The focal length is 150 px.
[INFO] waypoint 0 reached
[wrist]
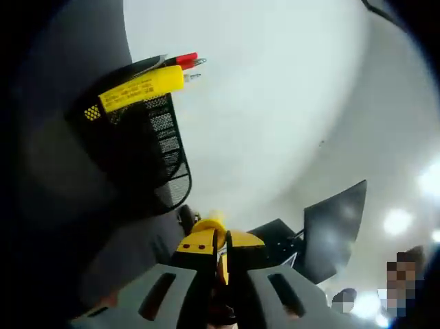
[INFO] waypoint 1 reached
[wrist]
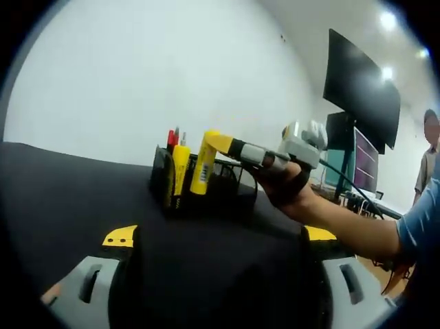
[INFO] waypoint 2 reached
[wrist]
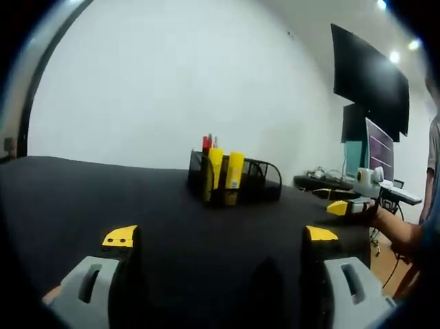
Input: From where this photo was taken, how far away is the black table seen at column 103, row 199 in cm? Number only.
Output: 19
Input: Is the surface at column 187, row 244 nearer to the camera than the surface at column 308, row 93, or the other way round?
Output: surface at column 187, row 244
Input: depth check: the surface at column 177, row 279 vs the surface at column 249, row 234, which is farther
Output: surface at column 249, row 234
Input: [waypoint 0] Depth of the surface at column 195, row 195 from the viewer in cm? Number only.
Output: 112
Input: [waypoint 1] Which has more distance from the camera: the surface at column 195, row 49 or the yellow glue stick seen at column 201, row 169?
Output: surface at column 195, row 49
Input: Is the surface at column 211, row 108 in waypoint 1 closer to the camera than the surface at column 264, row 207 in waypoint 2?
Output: no
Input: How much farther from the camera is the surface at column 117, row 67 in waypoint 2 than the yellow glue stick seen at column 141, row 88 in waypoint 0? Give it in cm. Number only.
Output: 27
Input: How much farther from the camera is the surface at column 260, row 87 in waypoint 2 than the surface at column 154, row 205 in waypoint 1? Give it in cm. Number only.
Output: 60
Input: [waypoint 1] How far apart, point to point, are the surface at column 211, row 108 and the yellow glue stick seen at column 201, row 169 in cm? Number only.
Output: 54
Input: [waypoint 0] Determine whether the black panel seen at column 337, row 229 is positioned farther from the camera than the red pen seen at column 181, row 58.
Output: yes
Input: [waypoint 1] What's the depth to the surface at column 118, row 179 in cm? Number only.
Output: 29
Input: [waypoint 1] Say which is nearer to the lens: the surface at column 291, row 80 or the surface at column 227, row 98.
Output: surface at column 227, row 98
